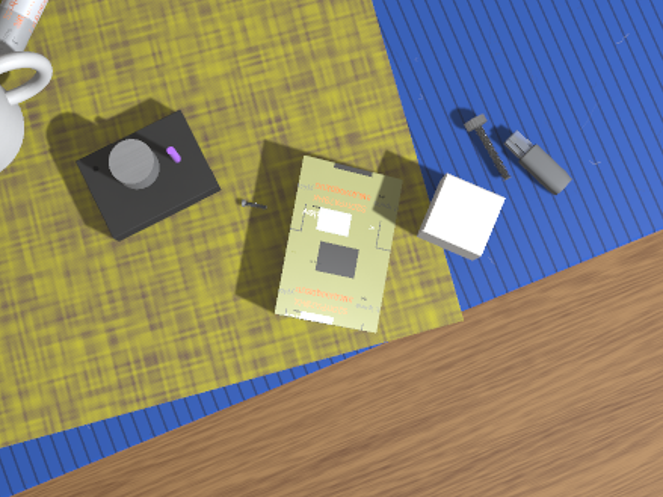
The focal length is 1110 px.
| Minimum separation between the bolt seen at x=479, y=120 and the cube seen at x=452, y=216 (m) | 0.016 |
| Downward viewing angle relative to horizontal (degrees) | 85 |
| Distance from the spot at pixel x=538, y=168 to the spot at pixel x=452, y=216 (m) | 0.073 |
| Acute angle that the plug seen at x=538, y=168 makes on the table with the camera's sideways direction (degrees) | 45 |
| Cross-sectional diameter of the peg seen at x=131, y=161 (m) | 0.028 |
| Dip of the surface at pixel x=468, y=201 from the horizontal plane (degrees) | 0 |
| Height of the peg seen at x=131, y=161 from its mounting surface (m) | 0.025 |
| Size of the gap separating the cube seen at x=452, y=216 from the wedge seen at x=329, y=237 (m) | 0.015 |
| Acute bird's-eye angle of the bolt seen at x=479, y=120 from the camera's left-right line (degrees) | 61 |
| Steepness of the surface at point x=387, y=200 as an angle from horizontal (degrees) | 23 |
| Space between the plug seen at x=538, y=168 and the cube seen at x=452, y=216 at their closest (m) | 0.031 |
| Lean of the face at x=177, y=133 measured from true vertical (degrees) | 90 |
